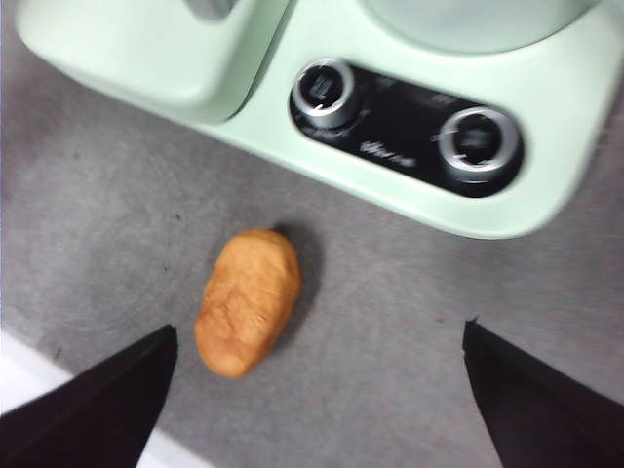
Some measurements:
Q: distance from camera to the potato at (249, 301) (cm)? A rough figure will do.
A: 26 cm
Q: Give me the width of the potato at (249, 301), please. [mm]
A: 56 mm
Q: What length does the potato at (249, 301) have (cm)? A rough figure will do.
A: 9 cm
